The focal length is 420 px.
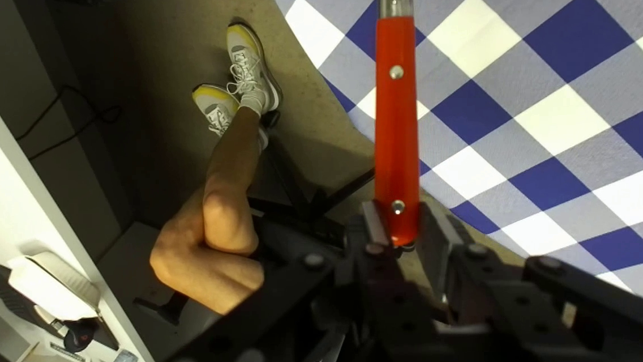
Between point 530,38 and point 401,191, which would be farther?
point 530,38

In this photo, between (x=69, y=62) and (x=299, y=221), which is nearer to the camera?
(x=299, y=221)

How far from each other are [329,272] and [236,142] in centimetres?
109.7

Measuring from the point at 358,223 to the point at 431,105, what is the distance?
0.198m

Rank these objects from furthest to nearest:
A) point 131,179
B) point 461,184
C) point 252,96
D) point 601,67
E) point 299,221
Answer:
point 131,179
point 299,221
point 252,96
point 461,184
point 601,67

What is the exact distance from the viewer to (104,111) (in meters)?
1.855

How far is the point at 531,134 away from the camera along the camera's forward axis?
307 mm

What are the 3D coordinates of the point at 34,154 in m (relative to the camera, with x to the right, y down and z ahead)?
(-1.162, -0.108, 1.687)

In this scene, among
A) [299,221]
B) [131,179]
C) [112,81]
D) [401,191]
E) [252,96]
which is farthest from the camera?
[131,179]

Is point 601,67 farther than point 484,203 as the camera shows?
No

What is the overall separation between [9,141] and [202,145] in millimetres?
1049

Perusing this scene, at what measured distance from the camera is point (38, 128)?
1.673m

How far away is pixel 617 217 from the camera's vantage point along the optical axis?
0.326m

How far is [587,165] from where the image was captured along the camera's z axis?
306 mm

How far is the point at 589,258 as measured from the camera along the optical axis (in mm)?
364

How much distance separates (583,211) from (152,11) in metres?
1.430

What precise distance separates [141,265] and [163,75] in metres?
1.204

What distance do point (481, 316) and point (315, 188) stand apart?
154.4 centimetres

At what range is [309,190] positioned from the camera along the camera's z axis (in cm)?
167.4

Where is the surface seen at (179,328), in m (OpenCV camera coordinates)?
(-0.484, 0.505, 1.416)

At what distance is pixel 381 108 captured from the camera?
16.7 cm

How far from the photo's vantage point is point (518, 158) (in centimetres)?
32.5

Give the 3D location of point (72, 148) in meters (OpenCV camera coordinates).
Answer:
(-1.132, -0.147, 1.893)
